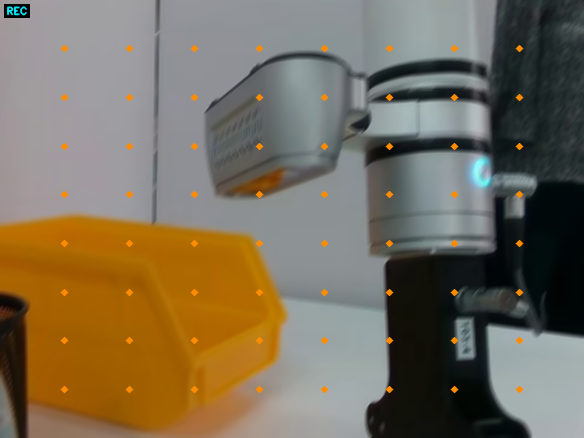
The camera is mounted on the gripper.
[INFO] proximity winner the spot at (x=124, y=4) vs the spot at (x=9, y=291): spot at (x=9, y=291)
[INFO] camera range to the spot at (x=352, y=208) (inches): 34.9
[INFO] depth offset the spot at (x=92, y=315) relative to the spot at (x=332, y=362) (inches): -7.0
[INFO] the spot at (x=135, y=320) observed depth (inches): 18.4
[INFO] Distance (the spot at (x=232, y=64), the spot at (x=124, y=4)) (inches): 5.7
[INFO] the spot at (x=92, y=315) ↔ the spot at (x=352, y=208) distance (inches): 18.1
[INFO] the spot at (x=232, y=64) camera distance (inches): 35.9
